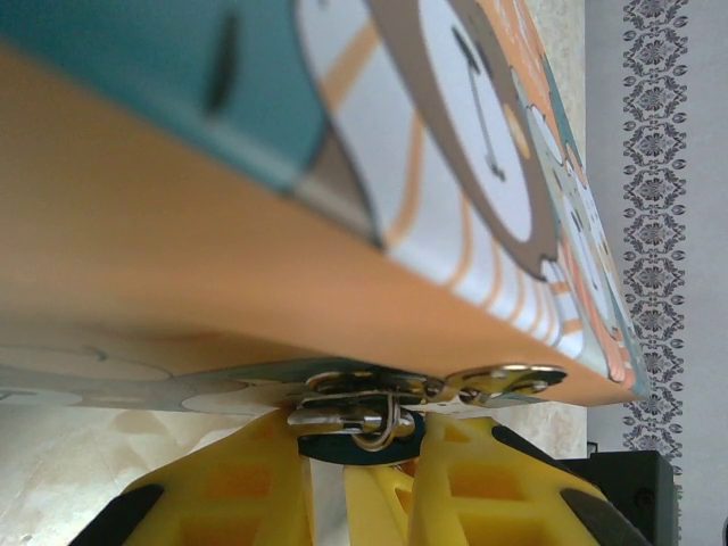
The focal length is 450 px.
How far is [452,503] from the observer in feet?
0.20

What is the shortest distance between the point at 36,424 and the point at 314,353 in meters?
0.08

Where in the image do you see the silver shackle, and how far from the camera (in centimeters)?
[386,430], 7.7 centimeters

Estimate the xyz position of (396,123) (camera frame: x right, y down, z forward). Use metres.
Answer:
(0.004, -0.014, 0.040)

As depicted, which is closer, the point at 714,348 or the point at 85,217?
the point at 85,217

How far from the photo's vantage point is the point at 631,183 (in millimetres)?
610

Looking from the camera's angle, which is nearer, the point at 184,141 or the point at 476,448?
the point at 184,141

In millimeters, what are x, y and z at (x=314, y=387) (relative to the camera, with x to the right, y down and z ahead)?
(-8, 20, 81)

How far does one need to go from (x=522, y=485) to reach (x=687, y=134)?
2.234 feet

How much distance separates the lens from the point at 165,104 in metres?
0.03

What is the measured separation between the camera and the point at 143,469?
0.12 m

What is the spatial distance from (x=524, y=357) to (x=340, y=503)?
15.3cm

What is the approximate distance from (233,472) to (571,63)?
1.940 ft

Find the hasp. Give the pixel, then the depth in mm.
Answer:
[501, 381], 73 mm

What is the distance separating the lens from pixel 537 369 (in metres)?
0.07

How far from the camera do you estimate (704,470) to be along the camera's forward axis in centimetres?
58.9

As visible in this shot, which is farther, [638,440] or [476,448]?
[638,440]

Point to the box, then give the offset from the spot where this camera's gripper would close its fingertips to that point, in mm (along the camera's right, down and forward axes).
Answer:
(229, 251), offset (-11, -36, -58)

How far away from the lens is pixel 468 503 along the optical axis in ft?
0.20

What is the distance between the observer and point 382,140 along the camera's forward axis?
0.124 feet
